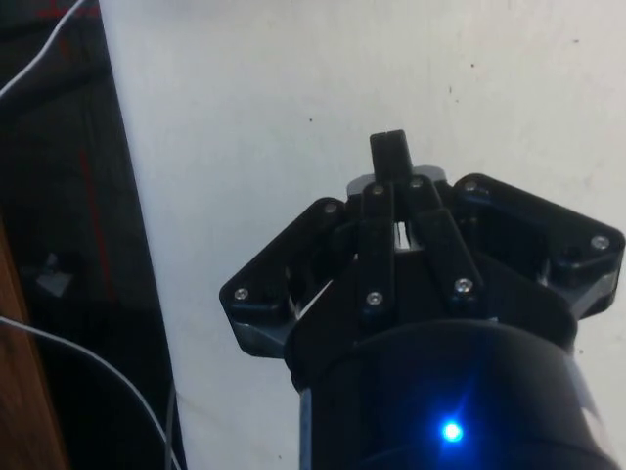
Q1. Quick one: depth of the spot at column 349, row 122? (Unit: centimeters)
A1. 49.8 centimeters

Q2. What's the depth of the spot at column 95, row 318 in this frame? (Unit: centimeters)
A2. 177.5 centimeters

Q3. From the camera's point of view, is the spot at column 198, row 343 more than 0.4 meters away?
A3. Yes

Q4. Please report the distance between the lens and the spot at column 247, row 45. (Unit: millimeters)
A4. 485 millimeters

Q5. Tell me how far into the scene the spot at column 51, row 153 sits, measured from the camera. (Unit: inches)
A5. 59.9 inches

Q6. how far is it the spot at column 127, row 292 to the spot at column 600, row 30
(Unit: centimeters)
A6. 149.9 centimeters

